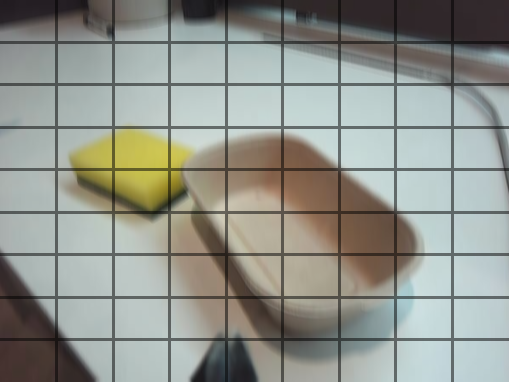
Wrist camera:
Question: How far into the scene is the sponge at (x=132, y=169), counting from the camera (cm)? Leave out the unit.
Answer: 34.2

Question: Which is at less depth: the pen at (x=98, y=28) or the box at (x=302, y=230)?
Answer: box

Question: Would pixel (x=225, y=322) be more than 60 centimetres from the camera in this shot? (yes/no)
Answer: No.

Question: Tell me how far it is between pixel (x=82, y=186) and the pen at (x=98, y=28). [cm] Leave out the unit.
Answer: 59.8

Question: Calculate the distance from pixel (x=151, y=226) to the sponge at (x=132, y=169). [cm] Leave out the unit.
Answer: 5.7

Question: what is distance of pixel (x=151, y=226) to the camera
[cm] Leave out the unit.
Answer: 32.4

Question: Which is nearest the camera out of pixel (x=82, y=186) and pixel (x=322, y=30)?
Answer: pixel (x=82, y=186)

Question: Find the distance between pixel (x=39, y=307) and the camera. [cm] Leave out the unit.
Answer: 26.3

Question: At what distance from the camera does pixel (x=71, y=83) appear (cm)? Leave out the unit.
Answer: 59.8

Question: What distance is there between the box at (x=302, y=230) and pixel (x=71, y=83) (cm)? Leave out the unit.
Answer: 46.8

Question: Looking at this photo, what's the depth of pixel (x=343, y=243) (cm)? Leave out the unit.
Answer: 29.3

